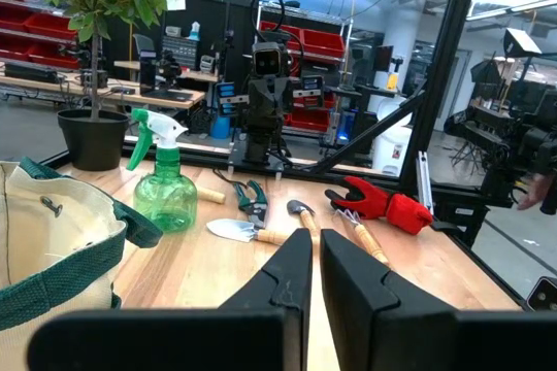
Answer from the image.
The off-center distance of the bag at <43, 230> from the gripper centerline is 201 mm to the left.
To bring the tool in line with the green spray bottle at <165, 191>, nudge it left.
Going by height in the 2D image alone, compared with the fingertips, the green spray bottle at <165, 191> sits higher.
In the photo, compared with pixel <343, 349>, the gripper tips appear higher.
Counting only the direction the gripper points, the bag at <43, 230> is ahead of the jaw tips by 135 mm.
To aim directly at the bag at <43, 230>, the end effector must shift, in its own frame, down.
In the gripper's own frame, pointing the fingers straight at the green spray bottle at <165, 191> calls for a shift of 176 mm to the left and 103 mm down.
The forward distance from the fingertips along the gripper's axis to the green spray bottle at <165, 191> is 328 mm.
